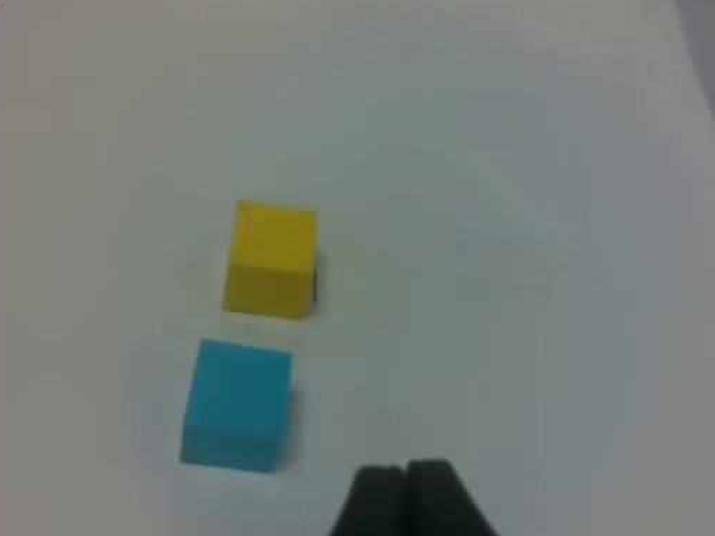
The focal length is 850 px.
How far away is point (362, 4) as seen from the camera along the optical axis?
61.1 cm

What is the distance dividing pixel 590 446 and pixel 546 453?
25 millimetres

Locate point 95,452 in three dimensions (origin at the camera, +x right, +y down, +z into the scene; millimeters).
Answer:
(-110, 77, 361)

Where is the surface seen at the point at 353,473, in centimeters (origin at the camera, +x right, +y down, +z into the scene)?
(-0.2, 9.2, 38.2)

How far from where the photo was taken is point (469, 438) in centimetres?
40.7

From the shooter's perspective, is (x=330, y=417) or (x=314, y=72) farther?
(x=314, y=72)

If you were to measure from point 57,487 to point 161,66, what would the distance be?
272 millimetres

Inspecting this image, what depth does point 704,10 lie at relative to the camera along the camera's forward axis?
64.3 cm

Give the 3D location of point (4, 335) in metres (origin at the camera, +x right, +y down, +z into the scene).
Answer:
(-0.157, 0.030, 0.387)

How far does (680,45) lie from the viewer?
0.67 m

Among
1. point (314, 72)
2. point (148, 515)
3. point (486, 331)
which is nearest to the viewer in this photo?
point (148, 515)

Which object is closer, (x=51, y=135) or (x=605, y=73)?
(x=51, y=135)

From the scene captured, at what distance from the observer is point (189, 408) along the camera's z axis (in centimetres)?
34.7

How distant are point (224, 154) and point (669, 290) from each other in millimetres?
269

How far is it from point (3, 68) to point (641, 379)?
39.0cm

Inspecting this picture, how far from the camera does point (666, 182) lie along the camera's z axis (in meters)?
0.56

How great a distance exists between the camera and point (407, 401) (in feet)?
1.35

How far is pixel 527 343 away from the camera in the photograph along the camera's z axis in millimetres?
451

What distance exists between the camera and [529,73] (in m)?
0.60

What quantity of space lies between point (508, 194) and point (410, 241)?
8.1 cm

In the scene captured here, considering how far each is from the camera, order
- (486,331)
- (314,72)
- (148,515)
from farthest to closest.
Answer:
(314,72), (486,331), (148,515)

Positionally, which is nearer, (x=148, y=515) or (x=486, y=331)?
(x=148, y=515)

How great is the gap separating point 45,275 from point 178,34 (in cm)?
20.3
